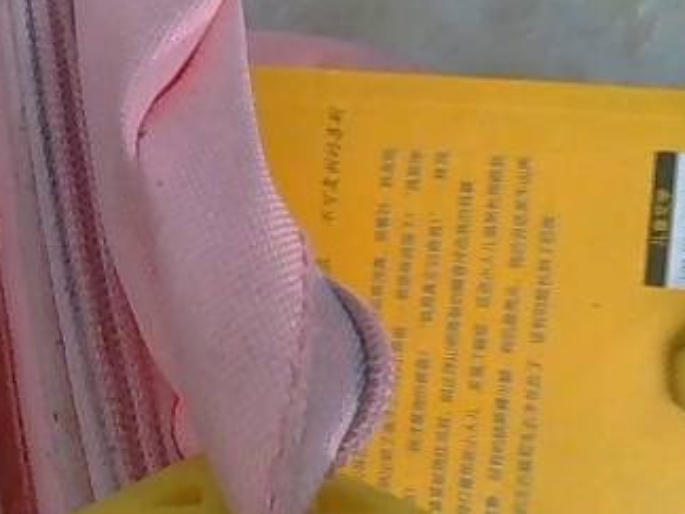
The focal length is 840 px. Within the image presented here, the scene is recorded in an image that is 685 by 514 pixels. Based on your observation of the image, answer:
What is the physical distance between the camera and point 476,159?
224 millimetres

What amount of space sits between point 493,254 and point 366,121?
0.161ft

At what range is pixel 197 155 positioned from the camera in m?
0.089

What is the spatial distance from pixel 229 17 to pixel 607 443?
16.2 centimetres

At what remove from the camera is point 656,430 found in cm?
21.7

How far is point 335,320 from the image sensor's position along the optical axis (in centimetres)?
8.3

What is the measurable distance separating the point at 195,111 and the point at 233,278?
0.070ft

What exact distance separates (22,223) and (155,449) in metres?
0.040

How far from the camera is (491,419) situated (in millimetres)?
224

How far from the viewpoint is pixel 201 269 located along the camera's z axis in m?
0.085

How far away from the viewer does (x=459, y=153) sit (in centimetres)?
22.5

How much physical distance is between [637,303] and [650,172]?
0.109 ft

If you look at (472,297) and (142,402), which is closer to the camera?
(142,402)

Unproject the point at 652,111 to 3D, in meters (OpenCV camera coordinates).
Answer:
(0.078, -0.037, 0.216)

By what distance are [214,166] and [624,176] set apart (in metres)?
0.156

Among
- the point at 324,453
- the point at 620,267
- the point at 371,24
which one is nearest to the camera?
the point at 324,453

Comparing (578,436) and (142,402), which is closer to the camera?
(142,402)

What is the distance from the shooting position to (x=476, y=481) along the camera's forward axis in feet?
0.735

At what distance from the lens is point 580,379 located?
0.220 m

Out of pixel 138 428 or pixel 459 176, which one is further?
pixel 459 176

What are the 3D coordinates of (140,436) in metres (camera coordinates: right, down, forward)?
(-0.031, 0.027, 0.125)

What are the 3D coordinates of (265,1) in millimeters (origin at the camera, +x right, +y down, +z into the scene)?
(-41, -137, 437)

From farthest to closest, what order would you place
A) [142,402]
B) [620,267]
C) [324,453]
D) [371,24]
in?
[371,24] > [620,267] > [142,402] > [324,453]
